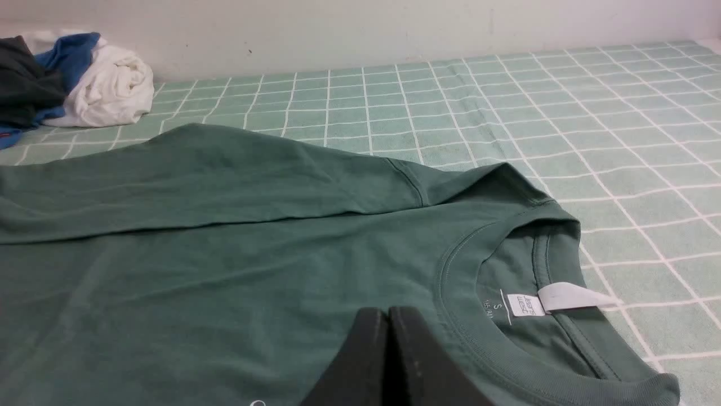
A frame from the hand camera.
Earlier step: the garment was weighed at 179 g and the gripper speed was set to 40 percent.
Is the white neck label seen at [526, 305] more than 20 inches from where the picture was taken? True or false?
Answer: False
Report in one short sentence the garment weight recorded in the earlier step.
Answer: The garment weighed 179 g.
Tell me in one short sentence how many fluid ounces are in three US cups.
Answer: Three US cups hold 24 US fluid ounces.
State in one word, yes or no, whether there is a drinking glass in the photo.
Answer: No
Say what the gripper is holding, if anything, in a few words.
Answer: Nothing that can be seen
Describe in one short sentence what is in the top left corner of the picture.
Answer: It is a crumpled pile of white, blue and dark cloth.
